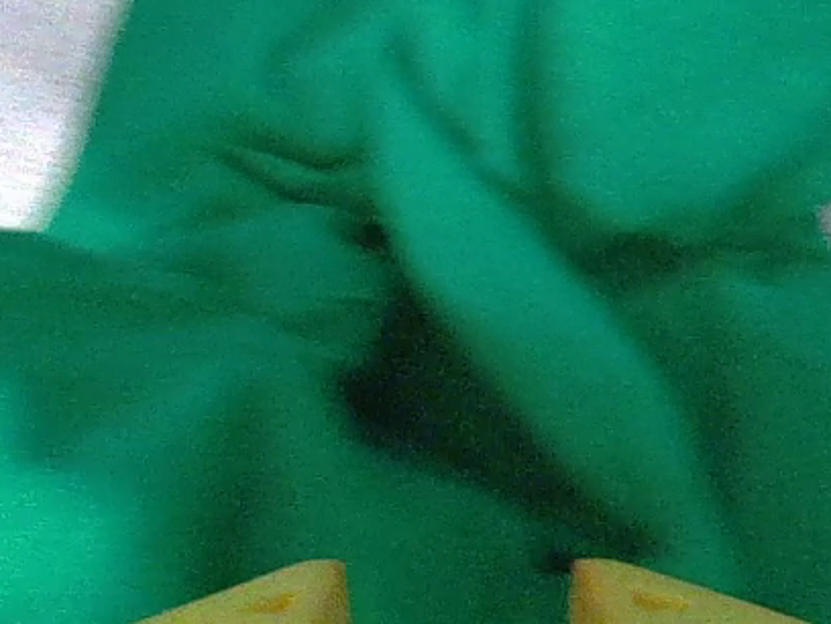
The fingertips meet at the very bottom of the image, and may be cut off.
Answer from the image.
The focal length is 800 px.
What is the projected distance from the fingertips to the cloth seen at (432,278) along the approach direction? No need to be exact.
3 inches

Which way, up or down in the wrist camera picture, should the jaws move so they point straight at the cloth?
up

